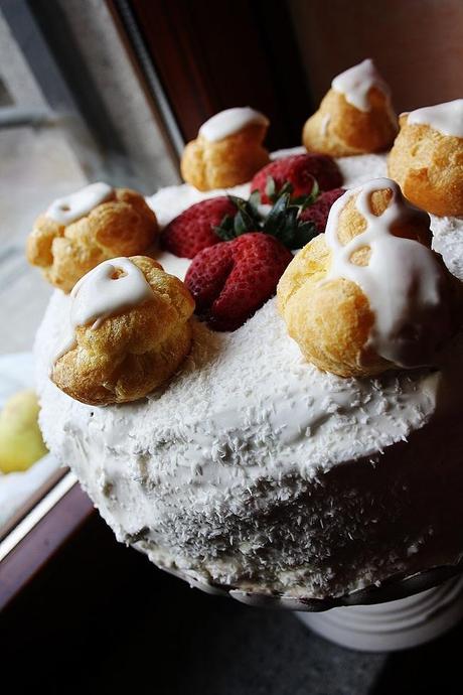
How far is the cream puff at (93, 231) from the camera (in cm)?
34.3
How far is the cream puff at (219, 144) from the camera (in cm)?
37.2
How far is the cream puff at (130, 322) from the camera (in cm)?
28.3
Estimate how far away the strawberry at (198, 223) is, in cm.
34.4
